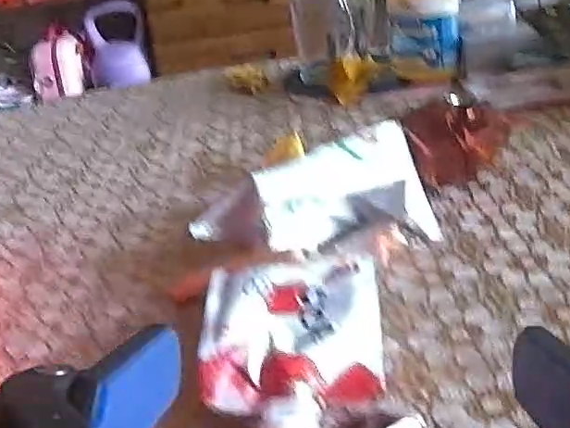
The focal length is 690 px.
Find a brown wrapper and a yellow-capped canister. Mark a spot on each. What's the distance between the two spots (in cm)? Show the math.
Brown wrapper: at (462, 133), depth ≈ 38.7 cm
Yellow-capped canister: at (425, 18), depth ≈ 56.7 cm
Offset across the image ≈ 10.8 cm
Depth offset = 56.7 - 38.7 = 18.0 cm
Straight-line distance = √(offset across the image² + depth offset²) = √(10.8² + 18.0²) = 21.0 cm
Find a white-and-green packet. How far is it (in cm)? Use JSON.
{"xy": [337, 194], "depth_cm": 33.3}
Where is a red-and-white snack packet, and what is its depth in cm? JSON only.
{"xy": [295, 342], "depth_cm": 25.1}
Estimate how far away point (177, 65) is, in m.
1.707
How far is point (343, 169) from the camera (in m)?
0.340
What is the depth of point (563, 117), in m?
0.508
